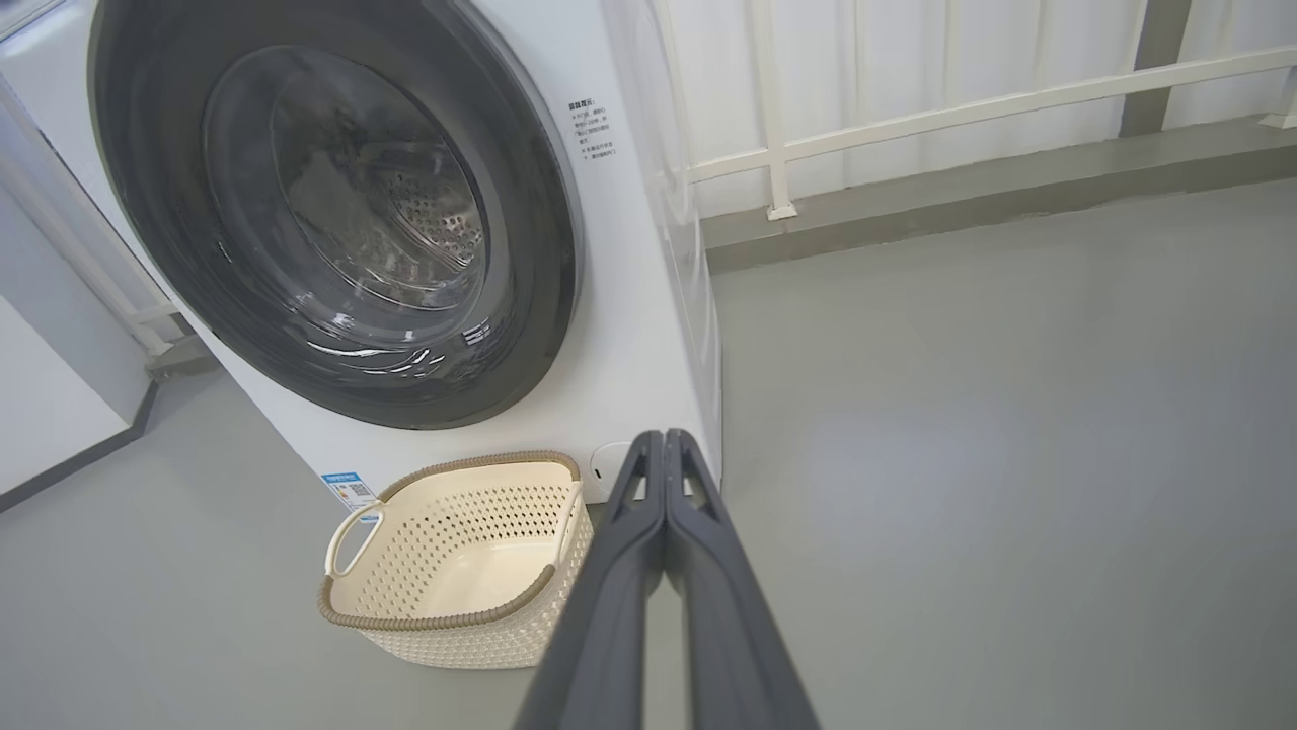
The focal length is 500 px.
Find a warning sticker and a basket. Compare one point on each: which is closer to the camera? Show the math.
Warning sticker: at (588, 113), depth ≈ 38.6 cm
Basket: at (452, 586), depth ≈ 62.1 cm
Comparison: 38.6 < 62.1
Closer: warning sticker
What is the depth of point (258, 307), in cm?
51.3
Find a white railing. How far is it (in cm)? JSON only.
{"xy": [1191, 72], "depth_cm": 94.4}
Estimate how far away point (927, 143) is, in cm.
115.7
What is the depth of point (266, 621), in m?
0.648
